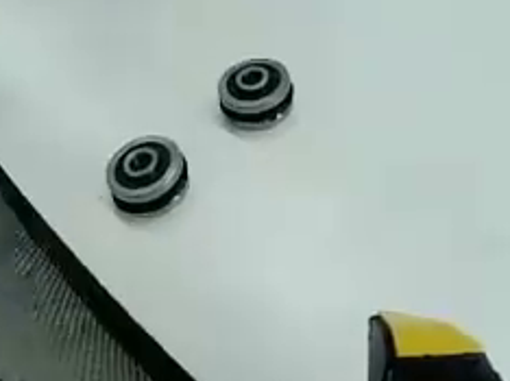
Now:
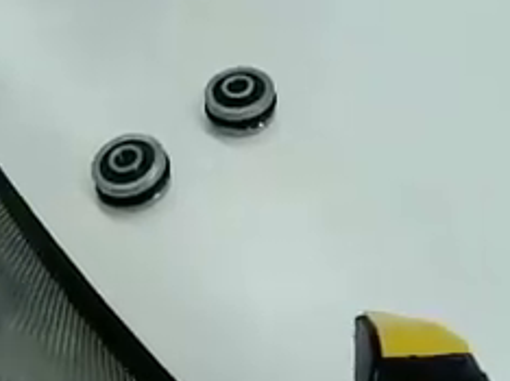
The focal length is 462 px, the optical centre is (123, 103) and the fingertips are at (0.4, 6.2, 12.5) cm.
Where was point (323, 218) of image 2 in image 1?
[345, 209]
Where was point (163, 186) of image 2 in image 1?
[181, 188]
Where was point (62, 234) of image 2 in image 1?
[79, 246]
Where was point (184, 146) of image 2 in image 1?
[200, 145]
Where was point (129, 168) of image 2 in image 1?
[145, 172]
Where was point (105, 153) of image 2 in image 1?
[120, 158]
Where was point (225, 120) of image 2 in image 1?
[241, 114]
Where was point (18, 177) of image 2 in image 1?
[31, 190]
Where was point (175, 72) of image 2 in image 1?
[183, 74]
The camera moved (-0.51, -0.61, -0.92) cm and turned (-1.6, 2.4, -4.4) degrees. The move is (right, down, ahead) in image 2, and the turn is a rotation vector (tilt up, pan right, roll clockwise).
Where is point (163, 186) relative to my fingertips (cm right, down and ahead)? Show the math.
Same point in image 1: (181, 188)
Lens distortion: small
Corrected for the turn = (181, 188) rotated by (1.6, -2.4, 4.4) degrees = (155, 178)
Shift in x = 155 - 163 = -8 px, too small to triangulate
Estimated depth ~ 24.8 cm
Right of the camera = (x - centre x) * depth / focal length = (163 - 123) * 24.8 / 462 = 2.1 cm
Down from the camera = (y - centre y) * depth / focal length = (186 - 103) * 24.8 / 462 = 4.5 cm
Offset = (right, down, depth) - fingertips = (2.1, 4.5, 24.8) - (0.4, 6.2, 12.5) = (1.7, -1.7, 12.3) cm
Between the fingers? no
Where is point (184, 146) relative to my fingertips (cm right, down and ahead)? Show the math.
Same point in image 1: (200, 145)
Lens distortion: small
Corrected for the turn = (200, 145) rotated by (1.6, -2.4, 4.4) degrees = (177, 137)
Shift in y = 137 - 146 = -9 px, too small to triangulate
Estimated depth ~ 27.0 cm
Right of the camera = (x - centre x) * depth / focal length = (184 - 123) * 27.0 / 462 = 3.6 cm
Down from the camera = (y - centre y) * depth / focal length = (146 - 103) * 27.0 / 462 = 2.5 cm
Offset = (right, down, depth) - fingertips = (3.6, 2.5, 27.0) - (0.4, 6.2, 12.5) = (3.2, -3.7, 14.5) cm
Between the fingers? no
